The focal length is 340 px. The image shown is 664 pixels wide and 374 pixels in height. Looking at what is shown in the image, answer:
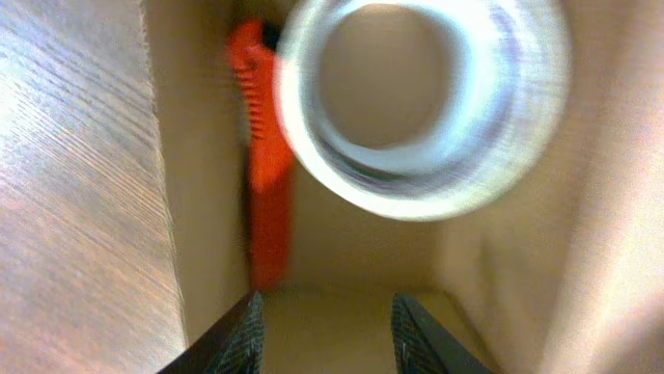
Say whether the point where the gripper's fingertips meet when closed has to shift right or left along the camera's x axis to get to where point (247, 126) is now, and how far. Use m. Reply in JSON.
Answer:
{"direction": "left", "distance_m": 0.045}

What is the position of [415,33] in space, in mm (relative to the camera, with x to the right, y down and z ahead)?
(46, -81, 178)

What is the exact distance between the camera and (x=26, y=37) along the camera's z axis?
0.582 feet

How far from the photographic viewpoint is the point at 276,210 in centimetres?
20.4

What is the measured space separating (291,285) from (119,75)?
0.525 ft

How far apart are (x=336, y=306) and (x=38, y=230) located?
0.641ft

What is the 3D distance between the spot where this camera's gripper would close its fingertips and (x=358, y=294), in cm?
13.7

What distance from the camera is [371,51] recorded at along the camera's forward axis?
0.593 feet

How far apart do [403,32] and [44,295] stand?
28.3cm

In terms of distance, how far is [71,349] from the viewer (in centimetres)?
23.9

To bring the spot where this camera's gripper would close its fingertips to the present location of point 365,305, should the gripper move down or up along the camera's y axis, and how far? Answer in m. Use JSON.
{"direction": "down", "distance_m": 0.043}

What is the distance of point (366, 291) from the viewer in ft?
0.74

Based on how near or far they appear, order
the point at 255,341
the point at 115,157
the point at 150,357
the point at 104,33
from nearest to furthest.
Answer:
the point at 255,341, the point at 104,33, the point at 115,157, the point at 150,357

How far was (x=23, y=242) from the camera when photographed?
21.4 centimetres

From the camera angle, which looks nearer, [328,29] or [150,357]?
[328,29]

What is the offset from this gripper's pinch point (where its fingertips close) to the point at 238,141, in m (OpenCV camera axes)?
(-0.050, -0.059, 0.091)

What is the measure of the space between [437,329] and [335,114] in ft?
0.46

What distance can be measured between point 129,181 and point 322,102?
0.411ft

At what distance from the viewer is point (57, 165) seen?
0.651 ft

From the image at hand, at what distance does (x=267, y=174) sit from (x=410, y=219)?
0.09 m

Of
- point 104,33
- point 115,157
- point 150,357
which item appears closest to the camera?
point 104,33

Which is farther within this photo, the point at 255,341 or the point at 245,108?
the point at 245,108

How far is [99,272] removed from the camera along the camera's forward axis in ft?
0.72

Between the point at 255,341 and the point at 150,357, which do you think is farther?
the point at 150,357

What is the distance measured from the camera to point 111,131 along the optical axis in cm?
19.3

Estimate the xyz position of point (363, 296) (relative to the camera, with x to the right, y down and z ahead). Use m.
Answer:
(0.023, 0.074, 0.225)

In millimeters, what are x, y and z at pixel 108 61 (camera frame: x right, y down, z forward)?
(-120, -67, 181)
